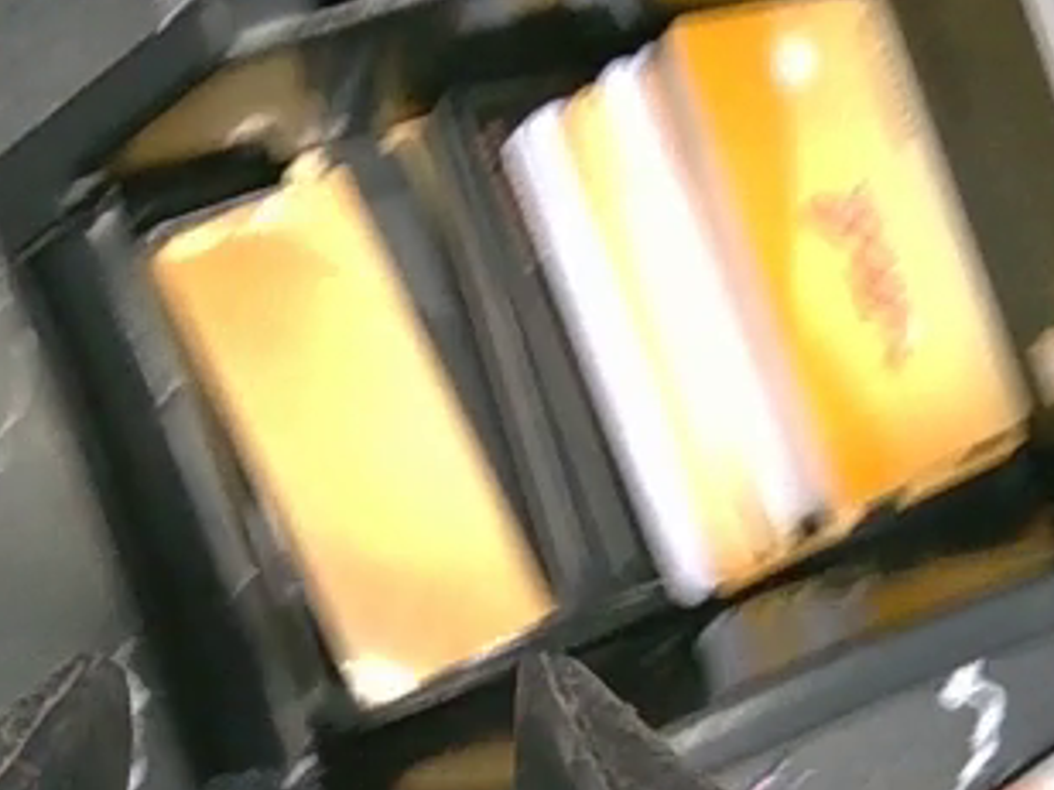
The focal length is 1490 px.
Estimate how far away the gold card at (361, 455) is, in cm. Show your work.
Actual span ≈ 8.6 cm
Edge pixels: (240, 205), (460, 661)
Apparent span = √((460 − 240)² + (661 − 205)²) = 506 px
Depth = focal length × actual span / apparent span = 1490 × 8.6 / 506 = 25.3 cm
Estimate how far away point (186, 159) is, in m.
0.229
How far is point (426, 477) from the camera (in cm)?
25.3
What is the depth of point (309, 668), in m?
0.241
